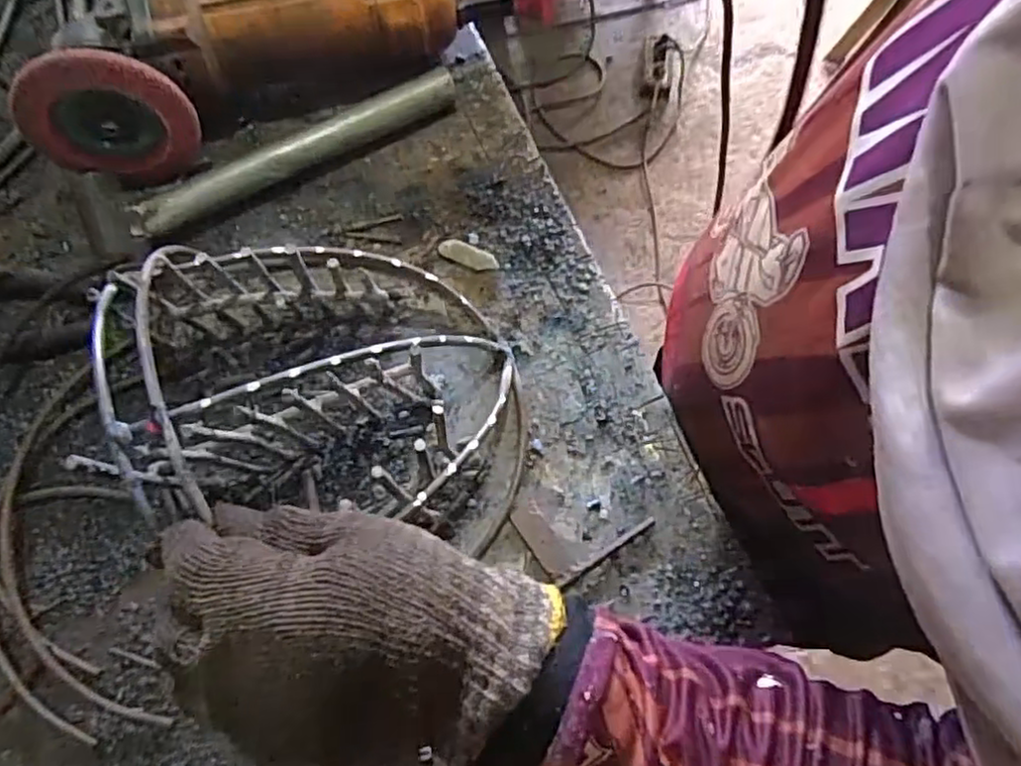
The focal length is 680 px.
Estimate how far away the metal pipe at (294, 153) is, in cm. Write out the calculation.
Opposite edges: (131, 228), (455, 84)
Real size: about 22.5 cm
Size in the image = sqrt((455 - 131)^2 + (228 - 84)^2) = 355 px
Depth = focal length * real size / size in the image = 680 * 22.5 / 355 = 43.1 cm
